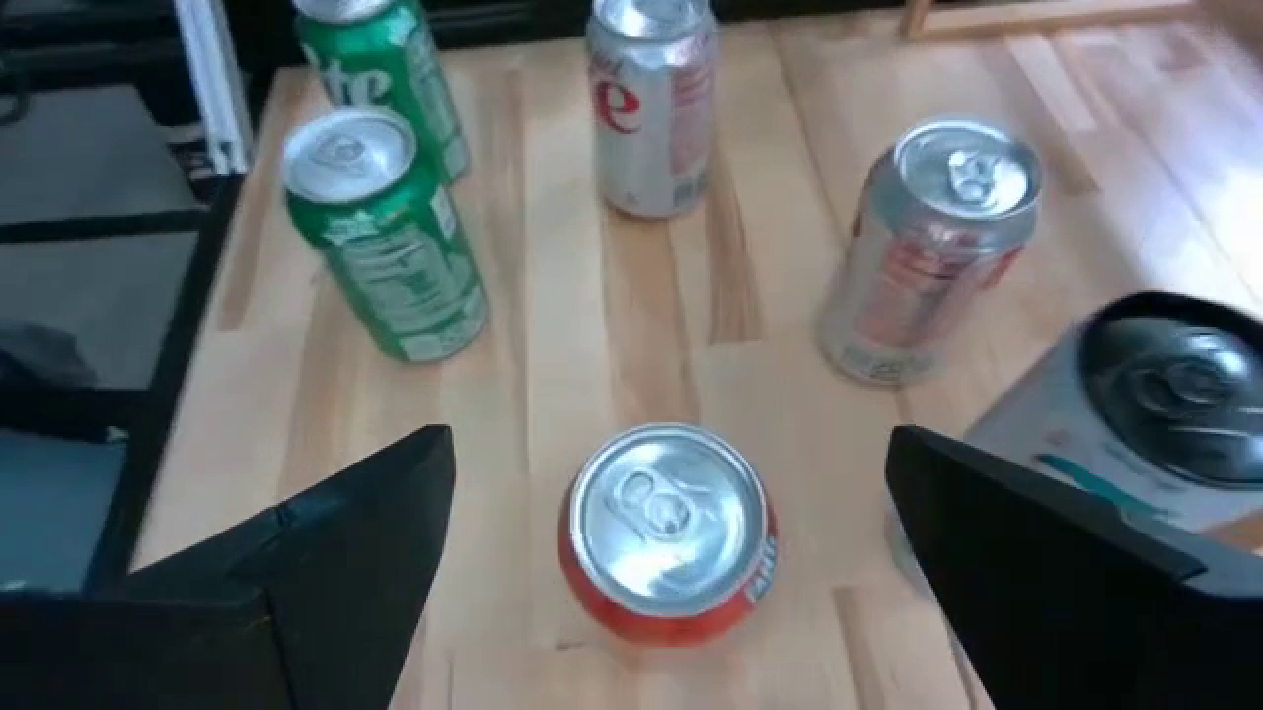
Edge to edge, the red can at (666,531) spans 6 cm.
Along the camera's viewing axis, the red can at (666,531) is 18 cm out.
